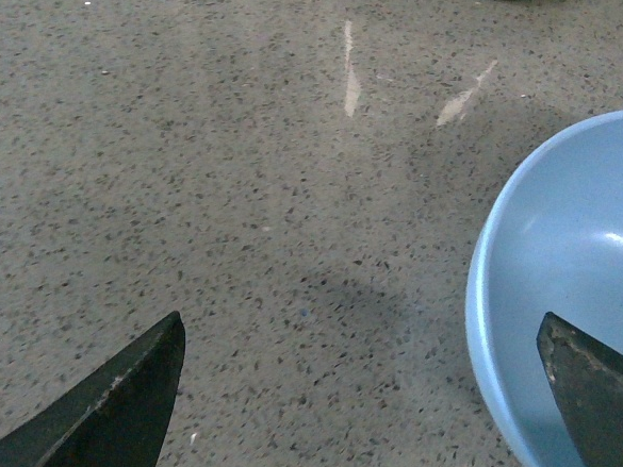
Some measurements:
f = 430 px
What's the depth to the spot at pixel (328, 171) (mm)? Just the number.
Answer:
184
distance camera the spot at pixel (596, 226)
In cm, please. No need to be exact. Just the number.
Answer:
16
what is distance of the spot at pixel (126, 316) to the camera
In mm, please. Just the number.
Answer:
160
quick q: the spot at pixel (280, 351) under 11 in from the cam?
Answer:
yes
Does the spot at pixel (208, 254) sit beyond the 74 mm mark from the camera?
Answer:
yes
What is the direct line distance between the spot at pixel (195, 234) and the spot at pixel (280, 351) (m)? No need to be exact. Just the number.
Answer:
0.06
